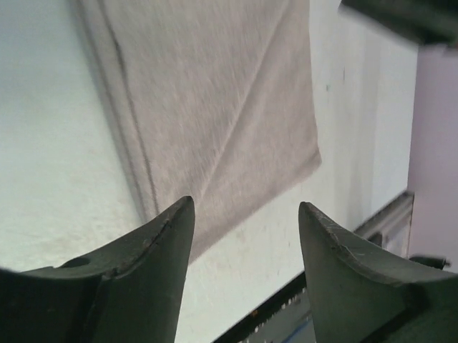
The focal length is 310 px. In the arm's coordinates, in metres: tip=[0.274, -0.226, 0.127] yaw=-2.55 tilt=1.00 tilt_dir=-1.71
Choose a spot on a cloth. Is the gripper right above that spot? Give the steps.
Cloth: at (204, 61)
Going straight down, the gripper lands at: (129, 174)
Gap right in the picture ~ 0.072 m
Gap up in the picture ~ 0.089 m
Picture right, in the arm's axes = (cos(yaw), sin(yaw)) = (cos(-2.55), sin(-2.55)) = (-0.830, -0.558)
Picture up, in the arm's axes = (-sin(yaw), cos(yaw)) = (0.558, -0.830)
Move = gap right * picture right + gap up * picture up = 0.072 * (-0.830, -0.558) + 0.089 * (0.558, -0.830) = (-0.010, -0.114) m
Target = tip + move = (0.274, -0.226) + (-0.010, -0.114) = (0.264, -0.340) m
Length of the move = sqrt((-0.010)**2 + (-0.114)**2) = 0.114 m
Lined up (within 0.02 m)? 0.114 >= 0.02, so no
